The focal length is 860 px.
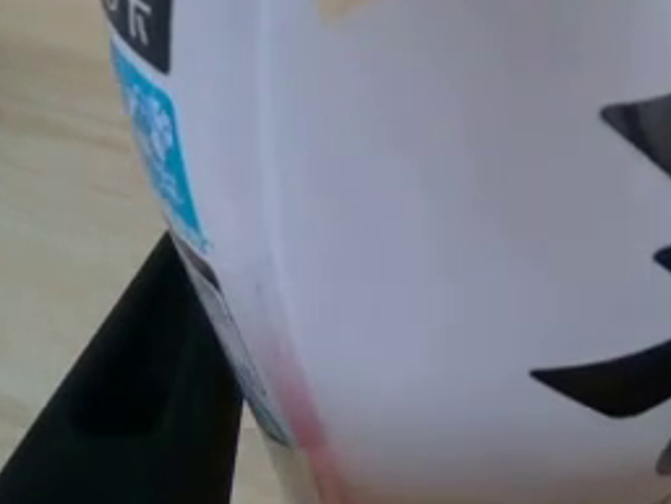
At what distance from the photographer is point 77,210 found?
294mm

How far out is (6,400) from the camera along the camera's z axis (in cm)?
24.1

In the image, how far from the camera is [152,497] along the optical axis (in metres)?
0.076

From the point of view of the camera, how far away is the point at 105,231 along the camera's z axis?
0.287m

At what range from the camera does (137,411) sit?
0.088 metres

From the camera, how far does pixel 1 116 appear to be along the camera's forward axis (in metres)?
0.331
